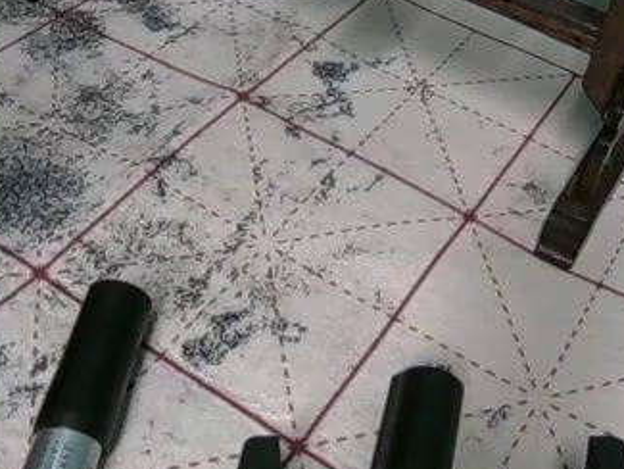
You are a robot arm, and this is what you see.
How far does the point at [527, 289] lie from the point of view of this shot, in centimetres? -> 23.9cm
What is the depth value of the point at [77, 162], in centimetres? -> 27.5cm
From the camera, how far is the point at [363, 108], in centimetres? -> 29.4cm
Please report the distance between the lens and the point at [104, 246]. Use centimetres. -> 25.1cm
